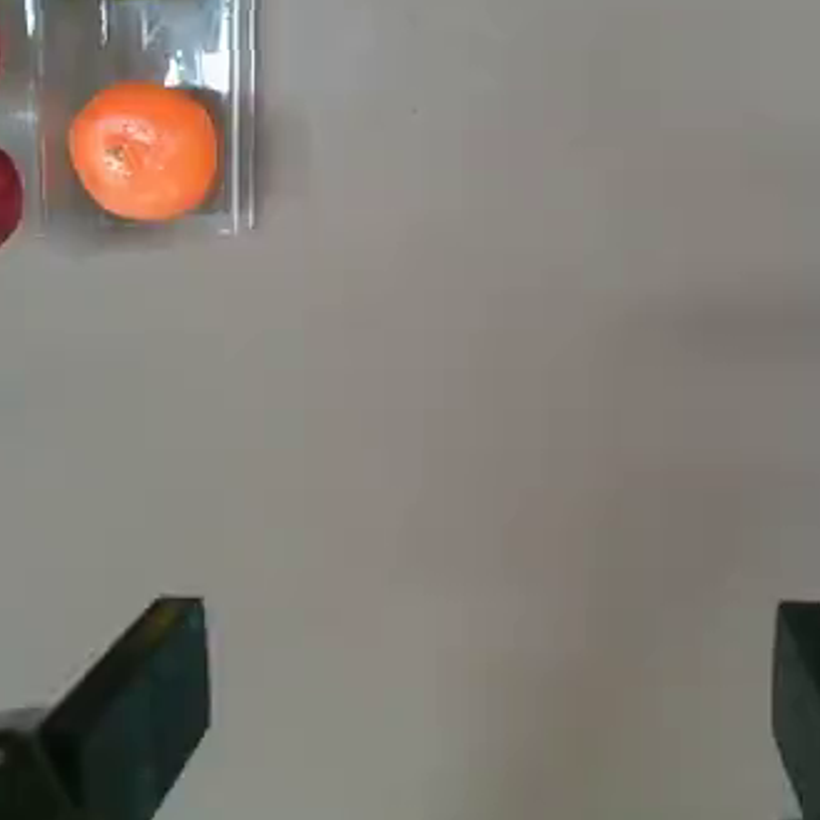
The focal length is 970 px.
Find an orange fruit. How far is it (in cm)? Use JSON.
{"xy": [140, 145], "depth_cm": 49.6}
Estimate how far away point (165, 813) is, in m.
0.669
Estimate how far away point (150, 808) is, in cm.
12.0
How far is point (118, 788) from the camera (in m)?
0.113
